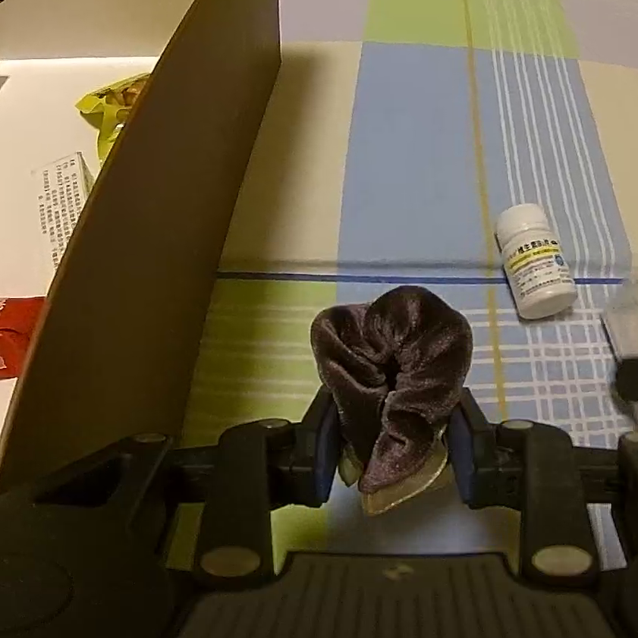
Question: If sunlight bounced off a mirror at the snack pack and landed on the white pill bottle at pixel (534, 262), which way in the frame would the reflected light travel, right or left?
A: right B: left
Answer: A

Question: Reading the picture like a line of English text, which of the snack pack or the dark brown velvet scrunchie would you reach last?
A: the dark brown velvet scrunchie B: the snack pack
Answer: A

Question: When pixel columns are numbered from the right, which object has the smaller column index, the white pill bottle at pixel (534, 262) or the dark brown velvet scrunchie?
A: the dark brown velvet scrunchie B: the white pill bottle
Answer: B

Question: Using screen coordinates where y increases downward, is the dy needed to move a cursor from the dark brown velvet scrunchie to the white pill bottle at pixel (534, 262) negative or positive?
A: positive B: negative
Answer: B

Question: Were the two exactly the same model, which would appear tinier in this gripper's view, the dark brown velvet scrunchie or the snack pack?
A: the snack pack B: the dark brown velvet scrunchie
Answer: A

